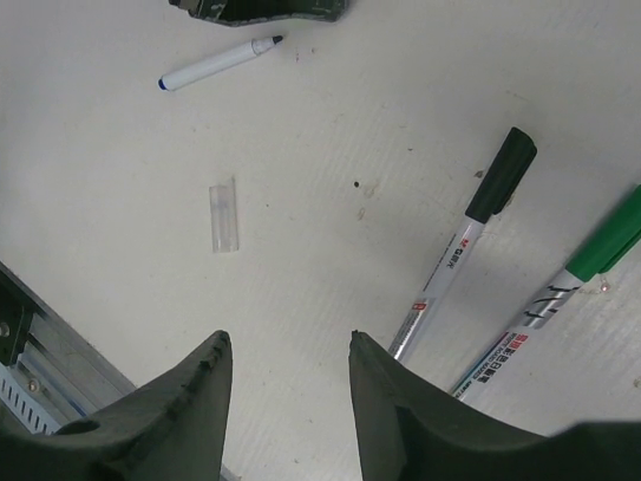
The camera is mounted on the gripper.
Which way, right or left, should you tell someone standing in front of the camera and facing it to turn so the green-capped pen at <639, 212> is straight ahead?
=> left
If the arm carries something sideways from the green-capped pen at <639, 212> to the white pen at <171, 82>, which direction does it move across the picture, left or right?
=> left
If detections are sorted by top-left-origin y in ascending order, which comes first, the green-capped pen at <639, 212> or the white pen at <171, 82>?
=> the white pen
